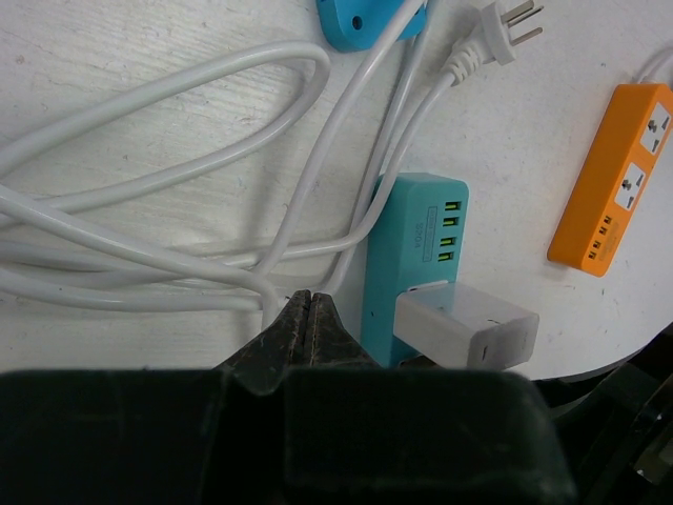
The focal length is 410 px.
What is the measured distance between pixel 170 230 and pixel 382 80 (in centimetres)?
13.8

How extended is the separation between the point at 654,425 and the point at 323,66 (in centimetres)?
18.4

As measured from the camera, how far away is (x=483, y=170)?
289 millimetres

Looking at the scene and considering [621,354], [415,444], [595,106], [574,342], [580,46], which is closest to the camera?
[415,444]

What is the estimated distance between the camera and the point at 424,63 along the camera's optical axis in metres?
0.238

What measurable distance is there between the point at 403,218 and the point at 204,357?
0.132 metres

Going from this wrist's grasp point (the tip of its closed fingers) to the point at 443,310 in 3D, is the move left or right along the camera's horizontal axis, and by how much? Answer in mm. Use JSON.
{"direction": "right", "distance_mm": 66}

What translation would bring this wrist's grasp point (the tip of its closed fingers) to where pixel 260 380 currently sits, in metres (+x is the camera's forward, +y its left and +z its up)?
(-0.076, 0.007, -0.005)

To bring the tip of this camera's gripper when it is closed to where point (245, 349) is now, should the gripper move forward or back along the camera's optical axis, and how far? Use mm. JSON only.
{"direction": "back", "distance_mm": 57}

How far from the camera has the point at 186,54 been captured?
0.574ft

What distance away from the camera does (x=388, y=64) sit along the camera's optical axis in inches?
8.92

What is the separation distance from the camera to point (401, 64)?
0.757 ft

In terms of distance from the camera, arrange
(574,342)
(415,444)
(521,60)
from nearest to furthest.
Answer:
(415,444) → (521,60) → (574,342)

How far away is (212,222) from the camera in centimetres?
20.3

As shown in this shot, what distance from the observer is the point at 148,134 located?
177 mm

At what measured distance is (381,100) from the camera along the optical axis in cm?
23.1

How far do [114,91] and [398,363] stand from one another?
0.204m

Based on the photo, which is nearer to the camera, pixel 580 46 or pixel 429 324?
pixel 429 324

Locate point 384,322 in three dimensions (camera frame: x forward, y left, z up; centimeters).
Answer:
(25.1, -3.4, -4.0)

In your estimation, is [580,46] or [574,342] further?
[574,342]

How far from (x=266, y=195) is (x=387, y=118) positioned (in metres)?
0.083

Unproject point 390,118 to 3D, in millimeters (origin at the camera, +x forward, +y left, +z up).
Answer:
(234, -35, 78)

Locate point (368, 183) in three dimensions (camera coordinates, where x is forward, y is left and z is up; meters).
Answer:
(0.237, -0.023, 0.042)

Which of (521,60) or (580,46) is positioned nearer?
(521,60)

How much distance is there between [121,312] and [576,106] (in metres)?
0.351

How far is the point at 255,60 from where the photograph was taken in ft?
0.542

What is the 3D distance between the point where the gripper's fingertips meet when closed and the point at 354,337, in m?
0.131
